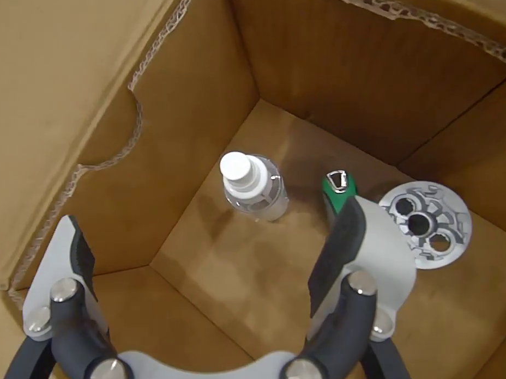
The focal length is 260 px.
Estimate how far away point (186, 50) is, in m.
0.16
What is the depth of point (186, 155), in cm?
22.5
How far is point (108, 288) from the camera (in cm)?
20.8
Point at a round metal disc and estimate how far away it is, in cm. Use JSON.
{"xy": [434, 219], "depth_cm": 17.1}
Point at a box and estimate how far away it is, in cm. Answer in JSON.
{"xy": [83, 63], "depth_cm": 12.8}
